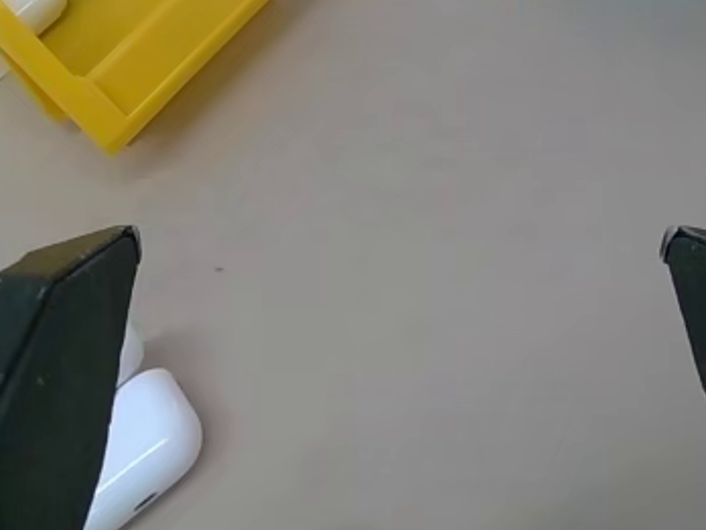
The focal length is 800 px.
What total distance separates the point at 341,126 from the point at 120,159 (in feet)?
0.296

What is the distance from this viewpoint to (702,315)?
96 millimetres

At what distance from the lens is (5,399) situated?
0.204 ft

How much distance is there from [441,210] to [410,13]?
0.093 m

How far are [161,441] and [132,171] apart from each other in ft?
0.402

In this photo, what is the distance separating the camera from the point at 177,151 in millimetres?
305

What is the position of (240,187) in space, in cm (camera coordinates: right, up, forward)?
(-4.1, 2.8, 28.8)

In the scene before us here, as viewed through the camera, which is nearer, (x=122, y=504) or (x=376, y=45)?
(x=122, y=504)

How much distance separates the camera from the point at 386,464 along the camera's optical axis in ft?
0.737

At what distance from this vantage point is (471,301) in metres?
0.244

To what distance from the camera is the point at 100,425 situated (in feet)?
0.288

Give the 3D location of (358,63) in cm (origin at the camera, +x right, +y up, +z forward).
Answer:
(0.1, 7.7, 30.3)

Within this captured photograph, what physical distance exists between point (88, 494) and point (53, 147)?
0.269 m

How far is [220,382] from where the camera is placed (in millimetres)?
251

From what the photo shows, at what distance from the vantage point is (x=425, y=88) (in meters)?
0.289

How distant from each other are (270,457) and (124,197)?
0.400ft

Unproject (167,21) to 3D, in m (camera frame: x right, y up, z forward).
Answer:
(-0.068, 0.088, 0.281)

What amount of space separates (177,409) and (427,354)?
0.243ft

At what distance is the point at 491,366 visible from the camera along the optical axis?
0.232 metres

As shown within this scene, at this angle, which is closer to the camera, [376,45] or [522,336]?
[522,336]
